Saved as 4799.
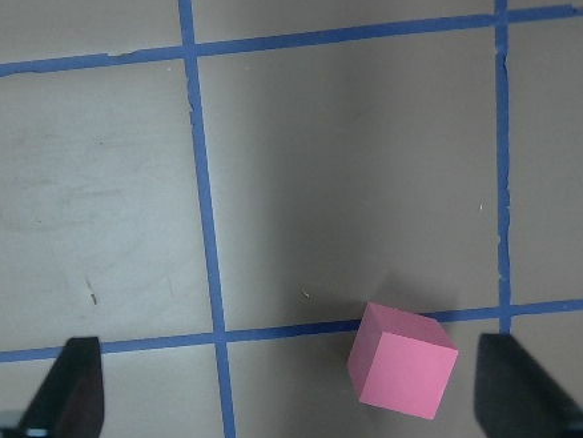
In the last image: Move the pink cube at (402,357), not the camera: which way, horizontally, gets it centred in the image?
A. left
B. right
A. left
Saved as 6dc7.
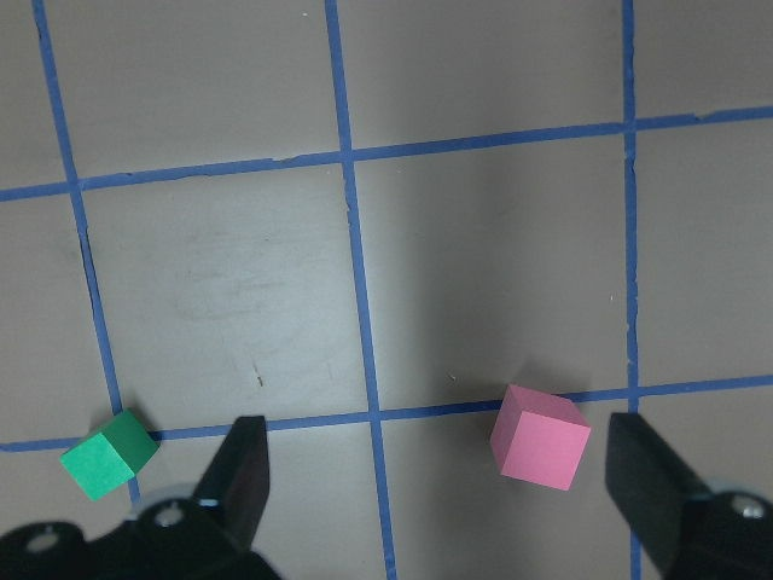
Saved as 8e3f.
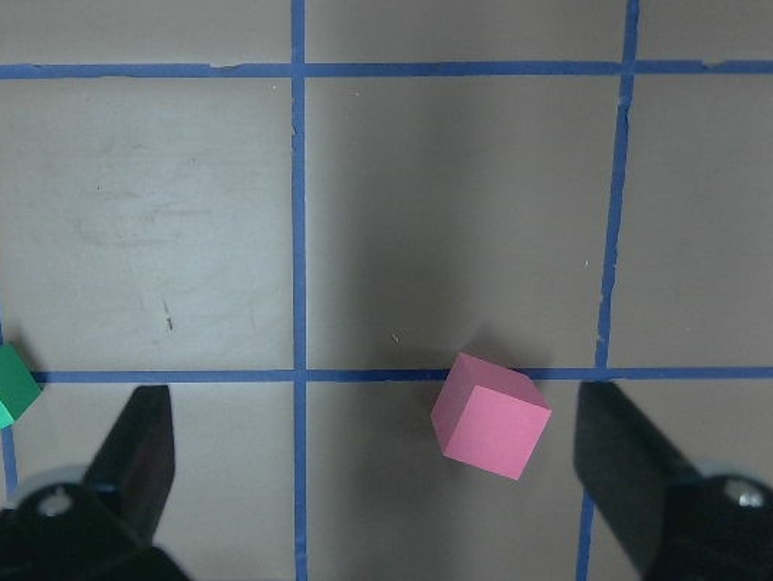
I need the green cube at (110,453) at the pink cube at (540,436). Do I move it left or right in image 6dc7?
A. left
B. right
B. right
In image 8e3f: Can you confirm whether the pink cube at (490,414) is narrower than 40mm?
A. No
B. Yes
A. No
